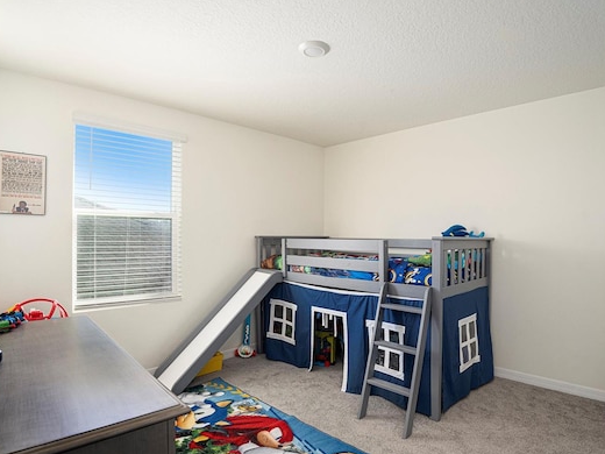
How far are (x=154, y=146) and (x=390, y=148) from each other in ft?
7.95

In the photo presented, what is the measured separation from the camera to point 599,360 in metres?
2.78

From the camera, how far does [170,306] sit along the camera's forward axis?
11.5ft

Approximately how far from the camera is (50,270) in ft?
9.48

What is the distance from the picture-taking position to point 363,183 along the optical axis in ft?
14.6

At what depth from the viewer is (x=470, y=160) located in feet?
11.5

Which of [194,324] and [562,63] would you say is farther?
[194,324]

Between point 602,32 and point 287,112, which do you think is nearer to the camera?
point 602,32

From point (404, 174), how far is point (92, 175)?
2.95m

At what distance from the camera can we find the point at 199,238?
370cm

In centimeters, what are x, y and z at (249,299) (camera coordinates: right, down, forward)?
(-49, 68, 351)

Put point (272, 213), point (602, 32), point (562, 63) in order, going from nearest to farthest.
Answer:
point (602, 32)
point (562, 63)
point (272, 213)

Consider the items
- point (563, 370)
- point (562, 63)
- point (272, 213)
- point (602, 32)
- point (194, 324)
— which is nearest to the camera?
point (602, 32)

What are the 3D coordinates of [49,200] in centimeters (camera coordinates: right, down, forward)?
(-188, -19, 290)

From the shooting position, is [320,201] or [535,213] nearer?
[535,213]

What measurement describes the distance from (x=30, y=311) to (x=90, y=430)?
2.20 meters

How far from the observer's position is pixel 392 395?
2.76 meters

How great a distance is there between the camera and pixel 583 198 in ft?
9.42

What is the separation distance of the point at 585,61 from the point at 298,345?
10.3ft

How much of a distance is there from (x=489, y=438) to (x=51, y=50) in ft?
12.0

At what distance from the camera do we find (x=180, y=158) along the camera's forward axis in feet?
11.8

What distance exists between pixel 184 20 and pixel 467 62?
1759mm

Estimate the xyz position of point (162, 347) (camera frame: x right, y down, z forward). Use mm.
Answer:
(-1262, 1090, 3446)
